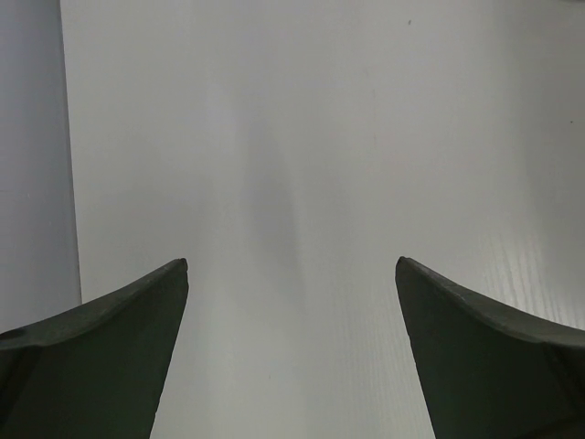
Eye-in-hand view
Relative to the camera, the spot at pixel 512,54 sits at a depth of 11.0in.
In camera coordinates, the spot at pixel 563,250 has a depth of 10.4in.
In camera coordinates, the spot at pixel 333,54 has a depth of 12.1in.
